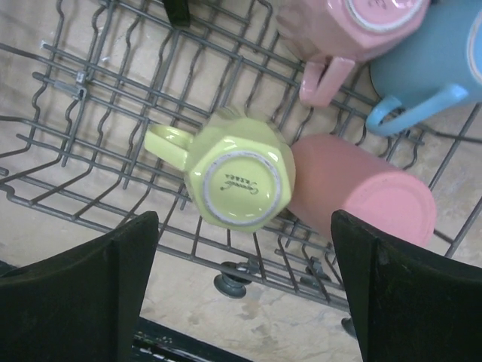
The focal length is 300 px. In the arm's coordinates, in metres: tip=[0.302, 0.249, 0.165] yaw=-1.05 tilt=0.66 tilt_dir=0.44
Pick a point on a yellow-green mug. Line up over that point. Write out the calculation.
Yellow-green mug: pixel (236, 165)
Spot straight below the gripper: (241, 199)
Gap right in the picture ≈ -0.002 m
Gap up in the picture ≈ 0.021 m
Picture right, in the arm's axes = (cos(yaw), sin(yaw)) = (cos(-1.05), sin(-1.05)) = (0.498, -0.867)
Picture up, in the arm's axes = (-sin(yaw), cos(yaw)) = (0.867, 0.498)
Move = gap right * picture right + gap up * picture up = -0.002 * (0.498, -0.867) + 0.021 * (0.867, 0.498) = (0.017, 0.012) m
New position = tip + move = (0.302, 0.249) + (0.017, 0.012) = (0.319, 0.261) m
Distance to move = sqrt(0.017^2 + 0.012^2) = 0.021 m
Lined up to begin with (within 0.02 m)? 0.021 >= 0.02, so no
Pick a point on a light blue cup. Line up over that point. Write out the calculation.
Light blue cup: pixel (431, 75)
Spot straight below the gripper: (241, 199)
Gap right in the picture ≈ 0.136 m
Gap up in the picture ≈ 0.076 m
Picture right, in the arm's axes = (cos(yaw), sin(yaw)) = (cos(-1.05), sin(-1.05)) = (0.498, -0.867)
Picture up, in the arm's axes = (-sin(yaw), cos(yaw)) = (0.867, 0.498)
Move = gap right * picture right + gap up * picture up = 0.136 * (0.498, -0.867) + 0.076 * (0.867, 0.498) = (0.134, -0.080) m
New position = tip + move = (0.302, 0.249) + (0.134, -0.080) = (0.436, 0.169) m
Distance to move = sqrt(0.134^2 + (-0.080)^2) = 0.156 m
Lined up to begin with (within 0.02 m)? 0.156 >= 0.02, so no
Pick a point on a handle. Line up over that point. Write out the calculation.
Handle: pixel (321, 82)
Spot straight below the gripper: (241, 199)
Gap right in the picture ≈ 0.062 m
Gap up in the picture ≈ 0.073 m
Picture right, in the arm's axes = (cos(yaw), sin(yaw)) = (cos(-1.05), sin(-1.05)) = (0.498, -0.867)
Picture up, in the arm's axes = (-sin(yaw), cos(yaw)) = (0.867, 0.498)
Move = gap right * picture right + gap up * picture up = 0.062 * (0.498, -0.867) + 0.073 * (0.867, 0.498) = (0.094, -0.017) m
New position = tip + move = (0.302, 0.249) + (0.094, -0.017) = (0.396, 0.232) m
Distance to move = sqrt(0.094^2 + (-0.017)^2) = 0.096 m
Lined up to begin with (within 0.02 m)? 0.096 >= 0.02, so no
